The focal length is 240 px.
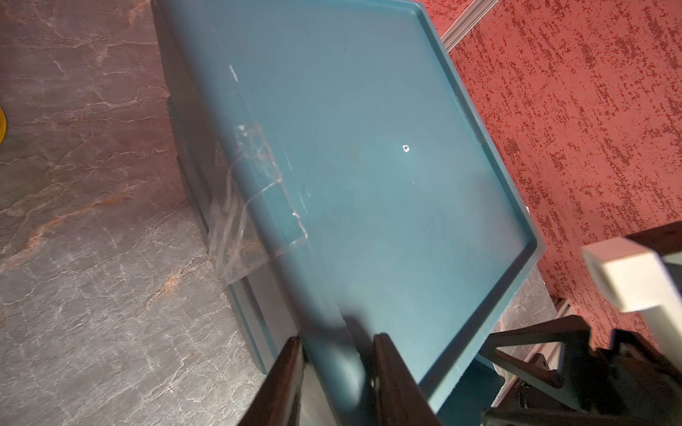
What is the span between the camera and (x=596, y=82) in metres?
0.493

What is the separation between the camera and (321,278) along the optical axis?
0.265ft

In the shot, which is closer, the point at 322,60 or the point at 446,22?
the point at 322,60

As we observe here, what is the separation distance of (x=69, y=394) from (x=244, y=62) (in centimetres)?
29.1

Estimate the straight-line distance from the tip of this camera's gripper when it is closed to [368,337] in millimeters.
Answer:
12

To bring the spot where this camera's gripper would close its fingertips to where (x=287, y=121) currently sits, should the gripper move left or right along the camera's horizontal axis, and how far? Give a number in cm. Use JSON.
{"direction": "left", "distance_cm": 2.3}

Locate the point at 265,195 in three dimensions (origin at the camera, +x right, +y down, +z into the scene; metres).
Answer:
(-0.025, -0.005, 0.081)

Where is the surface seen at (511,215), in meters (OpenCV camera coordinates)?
(0.134, 0.003, 0.185)

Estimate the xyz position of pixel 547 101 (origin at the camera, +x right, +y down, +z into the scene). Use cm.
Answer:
(48.9, -24.1, 55.8)

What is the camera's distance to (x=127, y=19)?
30.2 centimetres

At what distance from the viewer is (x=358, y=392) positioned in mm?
77

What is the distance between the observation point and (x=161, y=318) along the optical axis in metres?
0.239

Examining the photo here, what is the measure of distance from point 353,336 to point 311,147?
0.077 m

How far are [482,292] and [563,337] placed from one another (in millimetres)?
120

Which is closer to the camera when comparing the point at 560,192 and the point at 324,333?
the point at 324,333

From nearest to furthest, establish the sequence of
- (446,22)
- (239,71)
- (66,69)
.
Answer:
(239,71), (66,69), (446,22)

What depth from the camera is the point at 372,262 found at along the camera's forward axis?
0.357 feet

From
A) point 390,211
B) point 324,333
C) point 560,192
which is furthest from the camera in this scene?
point 560,192

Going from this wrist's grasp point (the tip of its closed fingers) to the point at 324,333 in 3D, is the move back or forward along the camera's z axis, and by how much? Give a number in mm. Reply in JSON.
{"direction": "back", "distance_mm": 19}

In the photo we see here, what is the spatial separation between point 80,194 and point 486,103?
0.828 m

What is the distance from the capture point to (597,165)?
519mm

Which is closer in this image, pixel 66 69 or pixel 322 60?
pixel 322 60

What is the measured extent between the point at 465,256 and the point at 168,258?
282 mm

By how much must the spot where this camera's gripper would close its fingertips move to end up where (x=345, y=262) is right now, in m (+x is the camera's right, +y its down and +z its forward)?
(0.003, -0.030, 0.007)

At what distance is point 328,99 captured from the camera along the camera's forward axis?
122 millimetres

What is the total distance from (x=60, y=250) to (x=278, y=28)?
0.902 feet

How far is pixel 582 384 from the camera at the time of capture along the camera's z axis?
0.626ft
